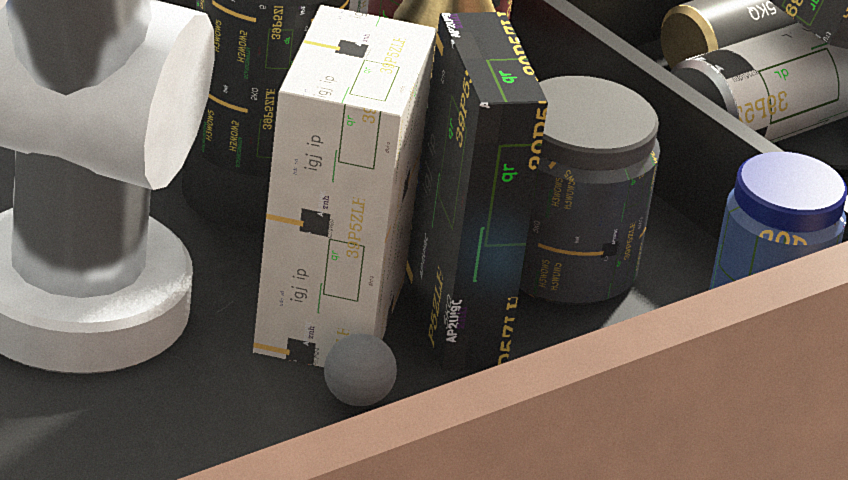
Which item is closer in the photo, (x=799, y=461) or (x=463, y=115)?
(x=799, y=461)

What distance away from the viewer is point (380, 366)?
1.692m

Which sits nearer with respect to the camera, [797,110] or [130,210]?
[130,210]

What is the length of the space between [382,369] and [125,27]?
24.0 cm

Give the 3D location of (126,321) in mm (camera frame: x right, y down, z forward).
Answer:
(-162, 44, 1698)

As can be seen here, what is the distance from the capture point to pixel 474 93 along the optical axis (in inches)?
65.26

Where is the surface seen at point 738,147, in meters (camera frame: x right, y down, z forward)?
(0.186, -0.055, 1.849)

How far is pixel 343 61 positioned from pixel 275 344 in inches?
6.67

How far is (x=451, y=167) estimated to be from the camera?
171.0cm

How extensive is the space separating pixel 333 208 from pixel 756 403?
57.0 cm

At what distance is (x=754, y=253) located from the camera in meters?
1.693

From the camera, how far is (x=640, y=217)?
1.796 m

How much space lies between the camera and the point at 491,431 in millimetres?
1053

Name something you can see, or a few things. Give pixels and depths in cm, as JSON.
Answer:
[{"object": "ball", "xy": [360, 369], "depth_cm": 168.8}, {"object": "box", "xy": [475, 189], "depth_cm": 168.0}]

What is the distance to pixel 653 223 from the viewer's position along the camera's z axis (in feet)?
6.218

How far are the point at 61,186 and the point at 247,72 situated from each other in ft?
0.523

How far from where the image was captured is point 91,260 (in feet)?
5.564
